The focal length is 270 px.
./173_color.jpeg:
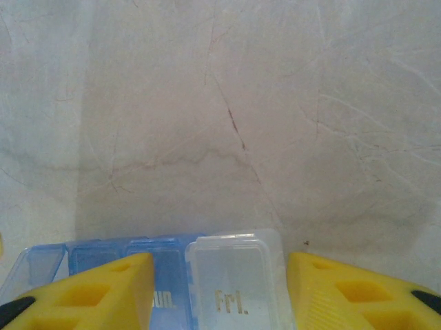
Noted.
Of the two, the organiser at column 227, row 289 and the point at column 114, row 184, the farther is the point at column 114, row 184.
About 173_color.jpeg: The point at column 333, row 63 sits 9 centimetres from the camera.
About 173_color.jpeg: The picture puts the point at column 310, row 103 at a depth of 10 centimetres.
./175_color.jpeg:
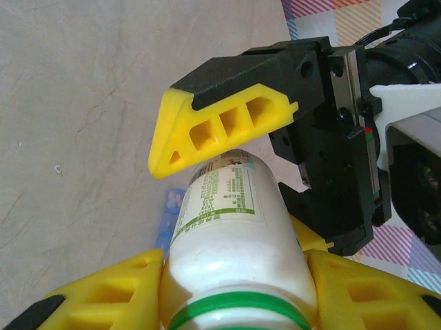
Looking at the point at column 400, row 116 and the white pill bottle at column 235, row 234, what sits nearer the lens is the white pill bottle at column 235, row 234.
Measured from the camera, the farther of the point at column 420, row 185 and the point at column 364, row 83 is the point at column 364, row 83.
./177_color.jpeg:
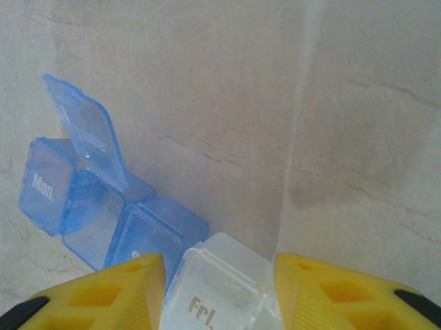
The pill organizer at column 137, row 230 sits 10 centimetres from the camera.
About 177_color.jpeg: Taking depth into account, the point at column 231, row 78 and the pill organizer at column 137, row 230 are 7 centimetres apart.
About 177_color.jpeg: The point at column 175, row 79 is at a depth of 11 centimetres.
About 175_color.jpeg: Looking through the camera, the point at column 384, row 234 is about 61 centimetres away.
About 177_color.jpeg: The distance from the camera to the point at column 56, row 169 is 11 centimetres.
